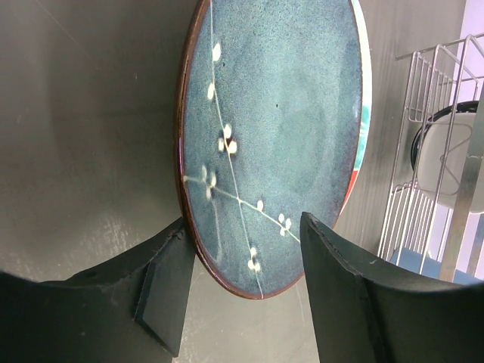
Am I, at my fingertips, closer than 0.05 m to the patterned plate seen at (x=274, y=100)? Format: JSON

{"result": false}

